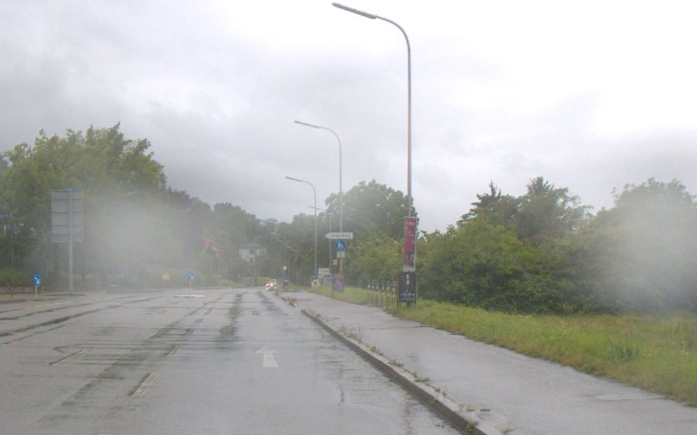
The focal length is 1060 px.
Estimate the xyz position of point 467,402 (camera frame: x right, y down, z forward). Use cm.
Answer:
(127, 189, 1142)

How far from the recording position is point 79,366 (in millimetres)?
15901

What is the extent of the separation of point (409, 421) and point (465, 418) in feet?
1.85

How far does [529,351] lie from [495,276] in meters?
64.5

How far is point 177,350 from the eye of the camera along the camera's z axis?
1983cm

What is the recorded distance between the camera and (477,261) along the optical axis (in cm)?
8045

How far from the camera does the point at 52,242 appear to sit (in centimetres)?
7758

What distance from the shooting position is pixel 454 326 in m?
23.6

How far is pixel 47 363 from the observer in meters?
16.8

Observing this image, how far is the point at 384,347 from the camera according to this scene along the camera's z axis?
19.4 metres

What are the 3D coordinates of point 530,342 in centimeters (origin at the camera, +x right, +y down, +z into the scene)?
(298, 194, 1758)

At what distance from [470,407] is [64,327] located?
707 inches

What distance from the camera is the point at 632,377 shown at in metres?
12.9

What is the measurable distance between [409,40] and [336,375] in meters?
26.1

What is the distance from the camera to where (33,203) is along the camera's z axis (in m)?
78.1

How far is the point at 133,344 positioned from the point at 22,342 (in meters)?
2.33

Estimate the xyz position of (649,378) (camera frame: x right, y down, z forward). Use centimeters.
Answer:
(346, 177, 1248)
